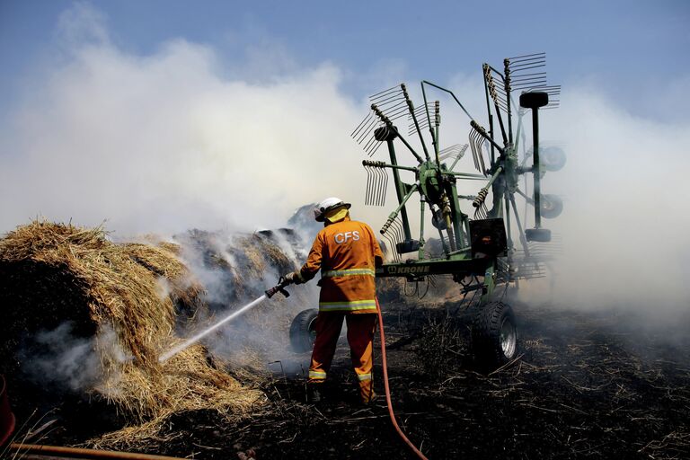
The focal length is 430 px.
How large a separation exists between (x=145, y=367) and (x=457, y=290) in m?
10.6

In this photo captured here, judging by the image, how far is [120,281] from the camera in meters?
4.57

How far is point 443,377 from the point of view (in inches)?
213

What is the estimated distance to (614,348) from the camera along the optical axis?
6.53 meters

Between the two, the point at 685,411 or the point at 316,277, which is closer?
the point at 685,411

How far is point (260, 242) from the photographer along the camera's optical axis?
10906 mm

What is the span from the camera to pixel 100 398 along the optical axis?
3.99 metres

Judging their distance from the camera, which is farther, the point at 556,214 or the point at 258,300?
the point at 556,214

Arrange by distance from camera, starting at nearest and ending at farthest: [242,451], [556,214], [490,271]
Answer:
[242,451], [490,271], [556,214]

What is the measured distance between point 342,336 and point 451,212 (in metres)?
3.35

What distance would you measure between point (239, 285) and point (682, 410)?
713cm

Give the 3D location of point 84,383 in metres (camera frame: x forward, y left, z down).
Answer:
(4.07, 2.46, 1.44)

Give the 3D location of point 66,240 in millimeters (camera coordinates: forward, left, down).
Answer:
(4625, 2980, 110)

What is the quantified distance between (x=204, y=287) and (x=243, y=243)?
2910 millimetres

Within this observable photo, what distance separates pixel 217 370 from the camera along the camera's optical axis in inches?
216

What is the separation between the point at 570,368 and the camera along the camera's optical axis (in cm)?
562

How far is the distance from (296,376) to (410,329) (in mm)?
3385

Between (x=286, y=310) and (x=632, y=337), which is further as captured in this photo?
(x=286, y=310)

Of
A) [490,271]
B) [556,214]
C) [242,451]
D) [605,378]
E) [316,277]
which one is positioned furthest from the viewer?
[316,277]

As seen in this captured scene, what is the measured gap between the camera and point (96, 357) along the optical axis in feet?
13.5

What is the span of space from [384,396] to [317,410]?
0.81 metres

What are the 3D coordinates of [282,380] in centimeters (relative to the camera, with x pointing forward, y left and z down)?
(563, 81, 196)

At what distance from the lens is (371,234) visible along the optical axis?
16.5 feet
